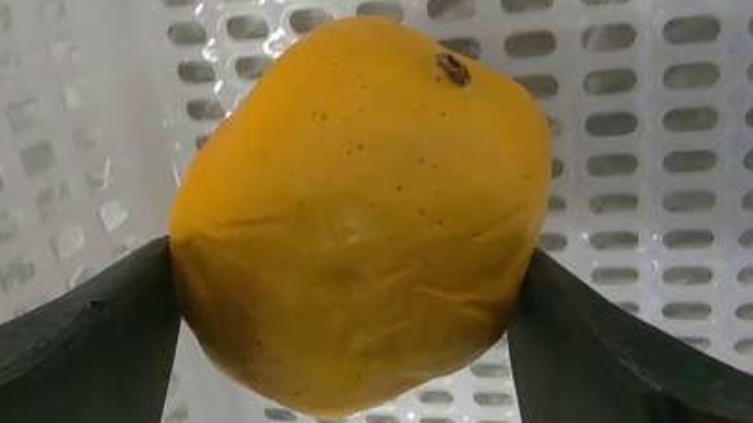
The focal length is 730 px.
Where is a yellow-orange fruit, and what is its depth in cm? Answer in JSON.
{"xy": [356, 226], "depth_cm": 11.1}
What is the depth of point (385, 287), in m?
0.113
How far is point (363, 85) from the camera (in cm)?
11.3
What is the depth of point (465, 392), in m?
0.194
